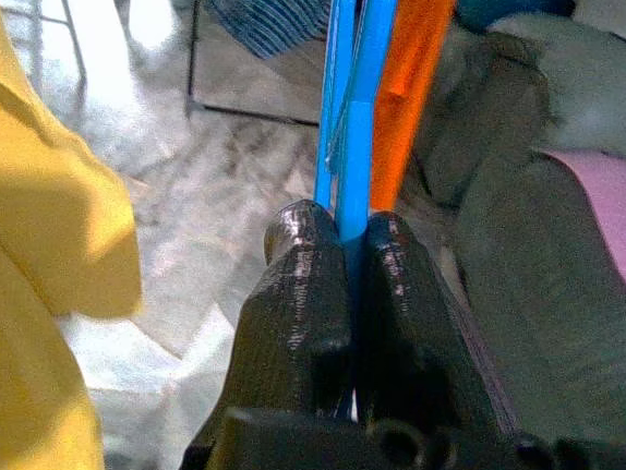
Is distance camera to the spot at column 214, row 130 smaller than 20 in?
No
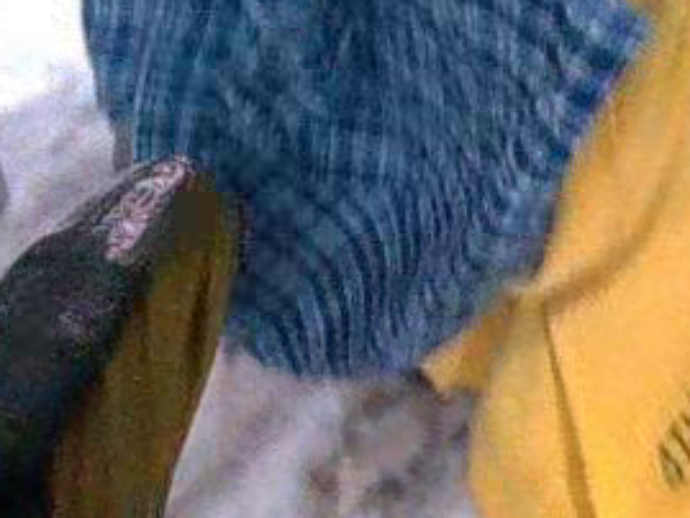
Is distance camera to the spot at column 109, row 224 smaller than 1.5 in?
No
